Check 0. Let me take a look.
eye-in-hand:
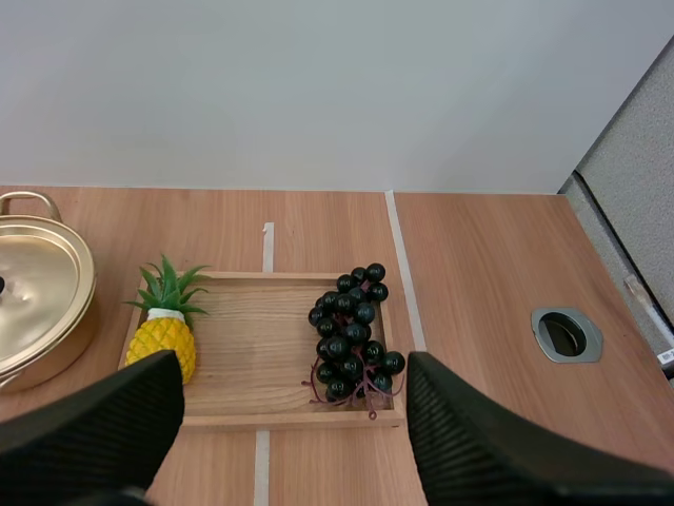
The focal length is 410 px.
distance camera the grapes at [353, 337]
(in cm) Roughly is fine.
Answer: 37
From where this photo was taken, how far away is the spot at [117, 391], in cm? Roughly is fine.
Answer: 8
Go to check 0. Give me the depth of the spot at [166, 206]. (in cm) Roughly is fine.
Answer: 52
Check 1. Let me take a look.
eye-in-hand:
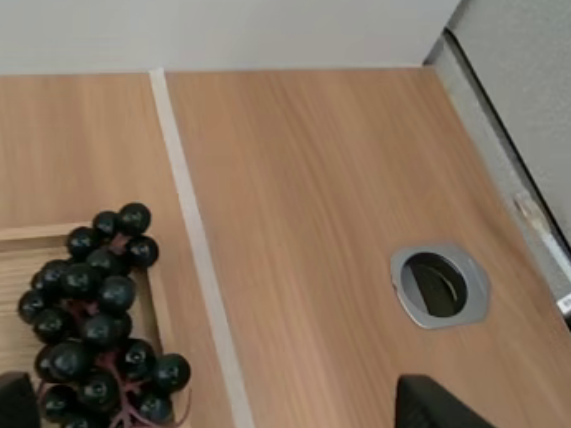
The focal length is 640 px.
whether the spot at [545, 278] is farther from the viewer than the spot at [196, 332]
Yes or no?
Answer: Yes.
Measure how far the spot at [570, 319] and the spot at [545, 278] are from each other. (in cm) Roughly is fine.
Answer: 4
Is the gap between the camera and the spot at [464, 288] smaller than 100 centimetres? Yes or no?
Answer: Yes.
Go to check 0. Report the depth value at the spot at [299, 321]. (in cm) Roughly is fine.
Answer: 43
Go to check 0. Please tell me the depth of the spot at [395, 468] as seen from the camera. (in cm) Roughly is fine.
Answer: 36
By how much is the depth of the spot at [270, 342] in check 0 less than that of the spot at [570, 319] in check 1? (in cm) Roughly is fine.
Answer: 8
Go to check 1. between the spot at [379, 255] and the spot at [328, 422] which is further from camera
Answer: spot at [379, 255]
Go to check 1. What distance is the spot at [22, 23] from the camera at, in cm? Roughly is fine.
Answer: 45
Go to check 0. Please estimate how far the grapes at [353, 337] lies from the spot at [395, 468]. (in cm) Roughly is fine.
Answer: 12
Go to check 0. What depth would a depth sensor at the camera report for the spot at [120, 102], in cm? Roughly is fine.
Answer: 43
